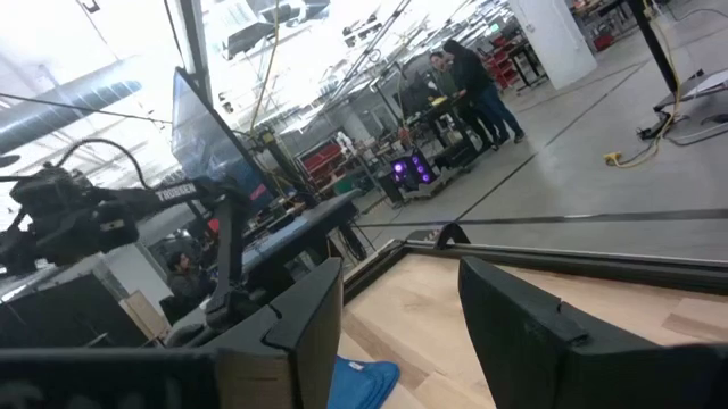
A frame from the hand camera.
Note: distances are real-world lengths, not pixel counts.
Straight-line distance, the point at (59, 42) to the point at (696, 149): 4.61 meters.
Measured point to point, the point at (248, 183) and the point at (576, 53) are 5.29 meters apart.
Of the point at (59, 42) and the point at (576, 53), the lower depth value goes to the point at (59, 42).
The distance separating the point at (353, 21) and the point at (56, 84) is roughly 3.37 meters.
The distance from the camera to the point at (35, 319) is 3.35 meters.
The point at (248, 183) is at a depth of 1.07 meters.
